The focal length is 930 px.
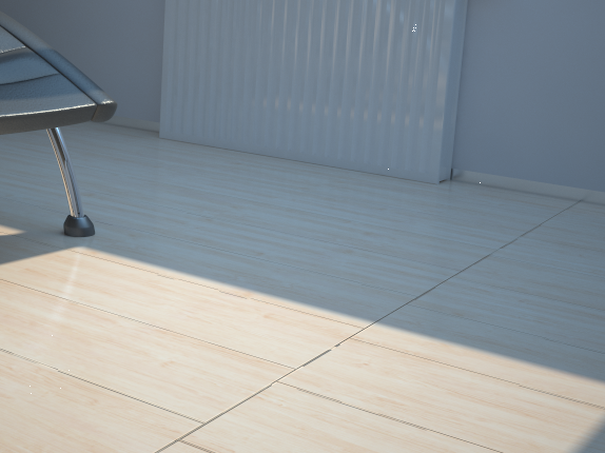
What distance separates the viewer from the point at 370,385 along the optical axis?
1.50m

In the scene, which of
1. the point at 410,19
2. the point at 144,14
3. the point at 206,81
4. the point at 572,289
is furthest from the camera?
the point at 144,14

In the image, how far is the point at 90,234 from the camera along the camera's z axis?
87.5 inches

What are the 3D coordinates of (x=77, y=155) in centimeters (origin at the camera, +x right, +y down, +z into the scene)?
(-79, -25, 325)

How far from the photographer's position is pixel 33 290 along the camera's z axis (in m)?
1.81

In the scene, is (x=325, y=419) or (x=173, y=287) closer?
(x=325, y=419)

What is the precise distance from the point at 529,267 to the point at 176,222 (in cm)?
88

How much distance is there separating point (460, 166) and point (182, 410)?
2091mm

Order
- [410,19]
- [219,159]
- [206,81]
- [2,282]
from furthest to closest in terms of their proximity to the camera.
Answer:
[206,81]
[219,159]
[410,19]
[2,282]

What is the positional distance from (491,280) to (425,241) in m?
0.33

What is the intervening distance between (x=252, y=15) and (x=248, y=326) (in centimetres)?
197

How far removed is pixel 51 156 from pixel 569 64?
176 cm

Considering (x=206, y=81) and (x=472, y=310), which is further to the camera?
(x=206, y=81)

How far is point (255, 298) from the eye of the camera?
1.87m

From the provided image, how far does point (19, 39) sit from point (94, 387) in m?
1.00

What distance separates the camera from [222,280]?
1.96 m

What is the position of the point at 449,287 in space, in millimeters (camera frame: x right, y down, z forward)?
(314, 128, 2042)

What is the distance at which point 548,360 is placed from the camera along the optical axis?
1662 mm

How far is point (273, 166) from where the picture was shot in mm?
3293

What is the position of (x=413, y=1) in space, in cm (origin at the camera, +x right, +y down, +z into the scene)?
(37, -75, 311)

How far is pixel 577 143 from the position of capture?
305 centimetres

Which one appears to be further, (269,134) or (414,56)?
(269,134)

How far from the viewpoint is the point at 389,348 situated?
1.66 meters
